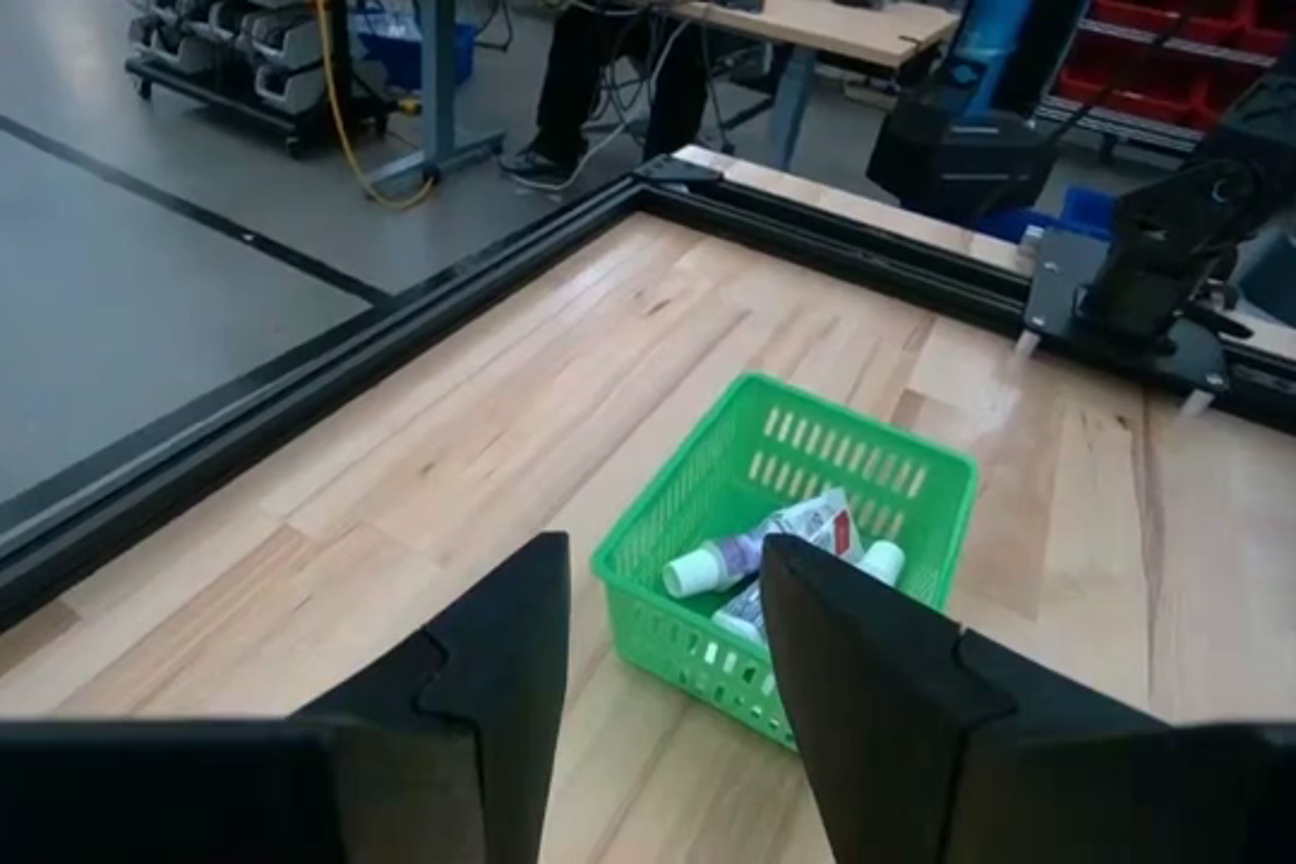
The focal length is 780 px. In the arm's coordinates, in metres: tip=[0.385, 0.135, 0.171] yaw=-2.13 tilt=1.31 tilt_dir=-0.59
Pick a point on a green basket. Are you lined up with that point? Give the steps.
Green basket: pixel (704, 644)
Where the gripper would land if lowered vertically: below the picture
Error right in the picture ~ 0.042 m
Error up in the picture ~ 0.097 m
Picture right, in the arm's axes = (cos(yaw), sin(yaw)) = (cos(-2.13), sin(-2.13)) = (-0.531, -0.848)
Picture up, in the arm's axes = (-sin(yaw), cos(yaw)) = (0.848, -0.531)
Move = error right * picture right + error up * picture up = 0.042 * (-0.531, -0.848) + 0.097 * (0.848, -0.531) = (0.060, -0.087) m
Goal = tip + move = (0.385, 0.135) + (0.060, -0.087) = (0.445, 0.048) m
Distance to move = sqrt(0.060**2 + (-0.087)**2) = 0.106 m
Lined up (within 0.02 m)? 0.106 >= 0.02, so no
